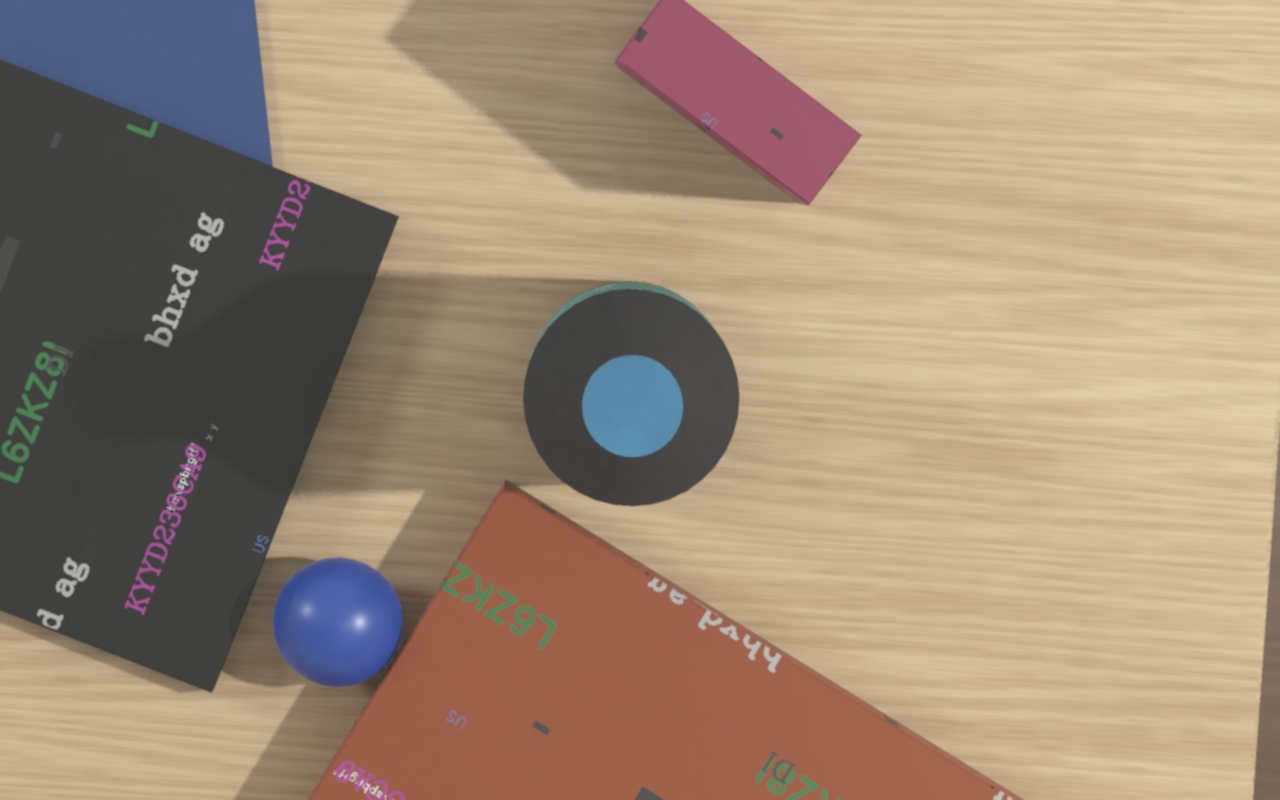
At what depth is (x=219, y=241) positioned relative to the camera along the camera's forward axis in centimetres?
174.2

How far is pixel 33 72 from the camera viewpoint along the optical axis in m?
1.75

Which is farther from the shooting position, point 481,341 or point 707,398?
point 481,341

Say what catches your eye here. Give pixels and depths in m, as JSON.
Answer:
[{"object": "bottle", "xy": [630, 394], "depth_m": 1.570}, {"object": "box", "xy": [737, 99], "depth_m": 1.665}]

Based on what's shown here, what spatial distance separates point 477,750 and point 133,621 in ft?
0.40

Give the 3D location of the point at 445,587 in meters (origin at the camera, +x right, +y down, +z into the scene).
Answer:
(-0.064, 0.062, 1.730)

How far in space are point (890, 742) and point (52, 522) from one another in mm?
286

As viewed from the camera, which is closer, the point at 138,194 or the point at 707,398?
the point at 707,398

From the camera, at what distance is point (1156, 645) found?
176.4 cm

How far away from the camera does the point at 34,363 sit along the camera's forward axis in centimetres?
174.3

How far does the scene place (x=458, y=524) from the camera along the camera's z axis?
5.774 feet

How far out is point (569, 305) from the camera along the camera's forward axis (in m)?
1.68

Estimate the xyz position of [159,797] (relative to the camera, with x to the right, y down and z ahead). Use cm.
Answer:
(-16.1, 13.3, 176.3)

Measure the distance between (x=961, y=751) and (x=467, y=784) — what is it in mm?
167

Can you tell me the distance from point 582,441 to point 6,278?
9.57 inches

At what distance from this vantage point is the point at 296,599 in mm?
1724

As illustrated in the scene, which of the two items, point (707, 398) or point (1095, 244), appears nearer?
point (707, 398)

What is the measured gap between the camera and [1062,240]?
175.7 cm
